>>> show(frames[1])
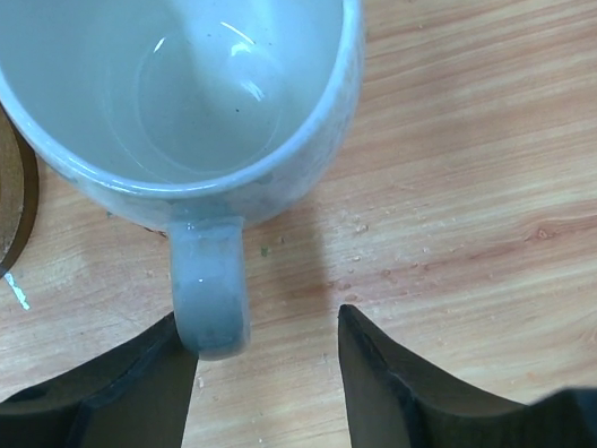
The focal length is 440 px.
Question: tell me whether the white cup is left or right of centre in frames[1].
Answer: left

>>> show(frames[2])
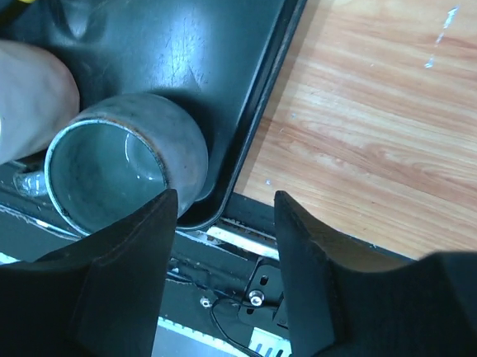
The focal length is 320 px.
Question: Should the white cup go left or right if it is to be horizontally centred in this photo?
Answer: right

